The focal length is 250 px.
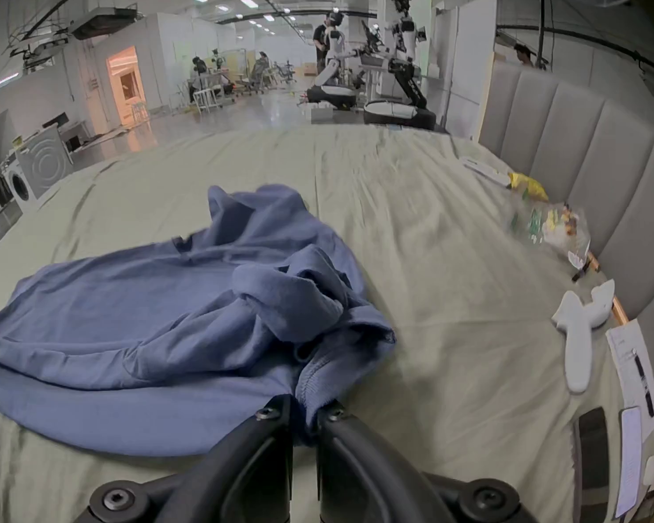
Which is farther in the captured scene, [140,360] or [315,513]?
[140,360]

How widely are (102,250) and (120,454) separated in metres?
0.336

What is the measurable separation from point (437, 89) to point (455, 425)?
382.5 cm

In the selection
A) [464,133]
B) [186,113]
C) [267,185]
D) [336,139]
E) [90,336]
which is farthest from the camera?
[186,113]

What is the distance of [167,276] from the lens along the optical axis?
265 mm

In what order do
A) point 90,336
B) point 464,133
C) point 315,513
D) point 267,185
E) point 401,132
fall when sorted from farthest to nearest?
point 464,133 > point 401,132 > point 267,185 > point 90,336 > point 315,513

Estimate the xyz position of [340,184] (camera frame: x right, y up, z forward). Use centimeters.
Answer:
(2.6, 14.1, 44.4)

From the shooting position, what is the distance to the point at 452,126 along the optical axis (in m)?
2.534

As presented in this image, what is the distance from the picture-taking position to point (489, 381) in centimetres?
19.5

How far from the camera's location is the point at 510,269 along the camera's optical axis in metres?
0.305

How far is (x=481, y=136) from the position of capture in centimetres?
76.4

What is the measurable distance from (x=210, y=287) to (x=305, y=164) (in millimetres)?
356

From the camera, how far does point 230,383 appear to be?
162 millimetres

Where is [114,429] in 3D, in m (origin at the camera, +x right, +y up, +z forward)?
(-0.168, -0.129, 0.117)

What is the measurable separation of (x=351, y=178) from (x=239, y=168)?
9.42 inches

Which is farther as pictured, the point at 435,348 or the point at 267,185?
the point at 267,185

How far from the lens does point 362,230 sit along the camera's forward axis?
0.346 meters

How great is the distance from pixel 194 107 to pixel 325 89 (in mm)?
3286

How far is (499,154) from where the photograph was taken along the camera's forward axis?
0.672 meters

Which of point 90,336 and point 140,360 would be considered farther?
point 90,336

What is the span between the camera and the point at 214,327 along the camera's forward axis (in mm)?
174

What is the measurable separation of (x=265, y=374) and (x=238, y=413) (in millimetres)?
36

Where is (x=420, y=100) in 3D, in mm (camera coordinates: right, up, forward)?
(950, 1615, 2093)
